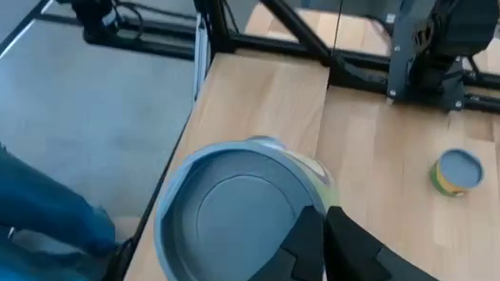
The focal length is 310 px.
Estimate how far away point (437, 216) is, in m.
0.439
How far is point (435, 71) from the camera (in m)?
0.482
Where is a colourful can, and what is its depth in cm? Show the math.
Location: (457, 170)
Endpoints: (438, 191), (474, 155)
Size in the image = √((474 - 438)² + (191 - 155)²) = 51 px
Physical size ≈ 7.2 cm
Depth = focal length · physical size / size in the image = 310 · 7.2 / 51 = 43.8 cm
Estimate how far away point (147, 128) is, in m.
1.542
